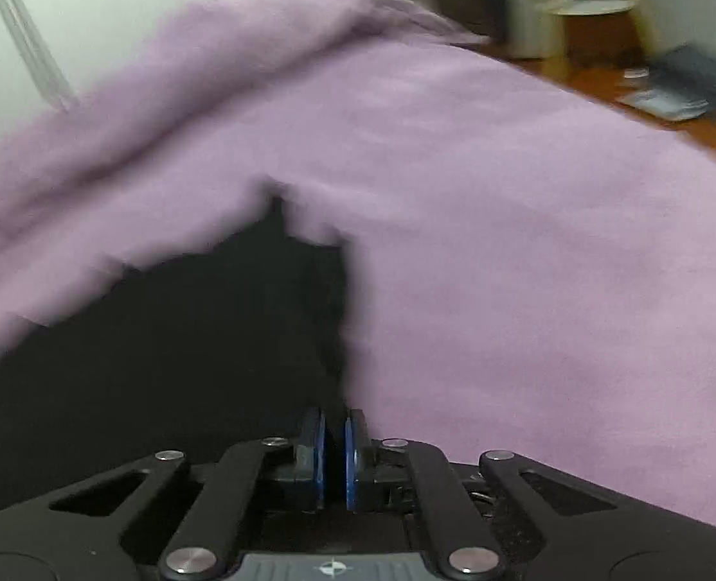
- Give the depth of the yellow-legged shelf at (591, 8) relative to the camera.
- 141.1 cm
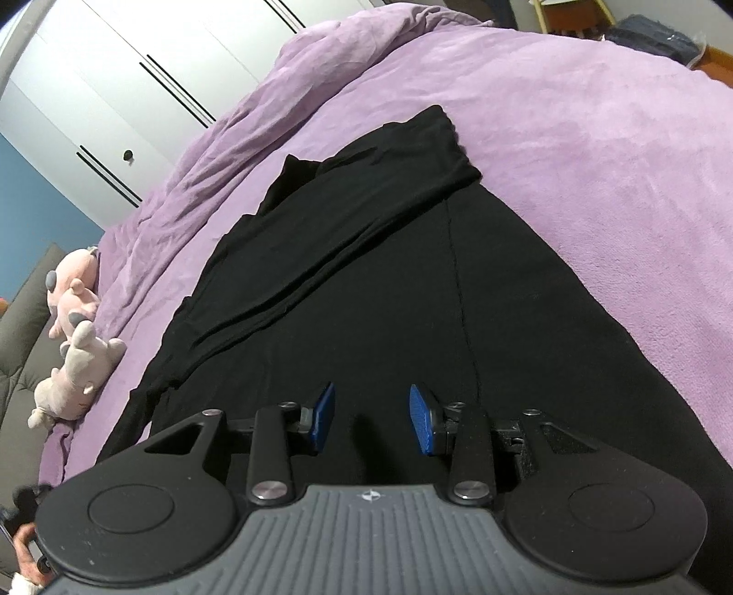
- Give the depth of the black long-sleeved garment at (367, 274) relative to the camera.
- 22.8 cm
